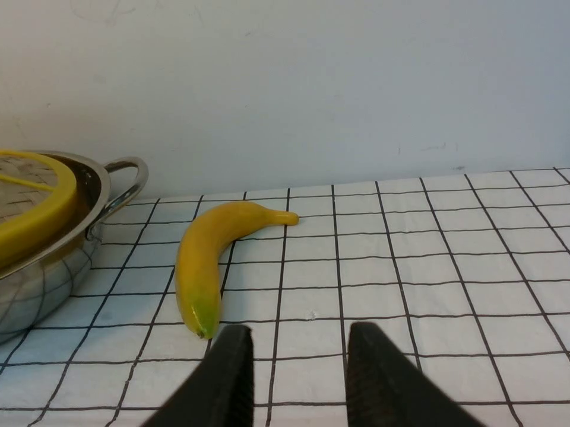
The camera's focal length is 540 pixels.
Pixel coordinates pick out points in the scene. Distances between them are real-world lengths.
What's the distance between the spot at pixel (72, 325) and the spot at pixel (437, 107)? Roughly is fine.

They're about 37 centimetres apart.

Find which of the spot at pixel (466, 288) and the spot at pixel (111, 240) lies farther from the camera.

The spot at pixel (111, 240) is the farther one.

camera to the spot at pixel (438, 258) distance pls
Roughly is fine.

Approximately 42 centimetres.

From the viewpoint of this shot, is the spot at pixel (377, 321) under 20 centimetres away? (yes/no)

no

